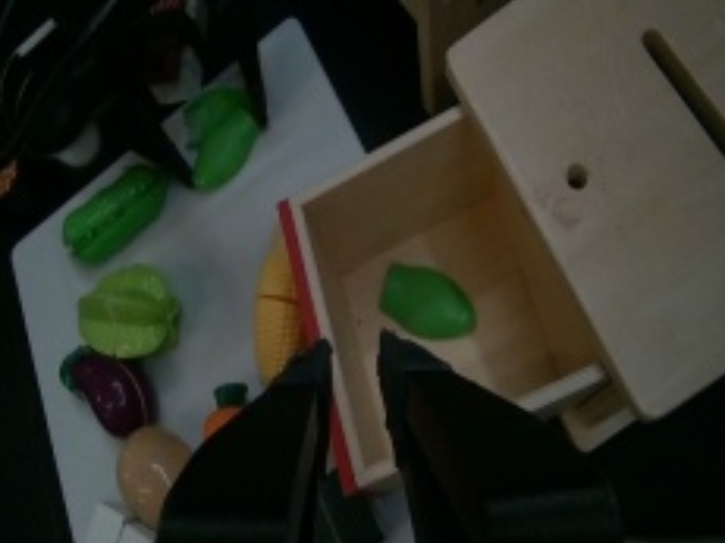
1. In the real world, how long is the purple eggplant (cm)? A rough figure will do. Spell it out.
Six centimetres
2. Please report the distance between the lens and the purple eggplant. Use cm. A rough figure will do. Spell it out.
Thirty-one centimetres
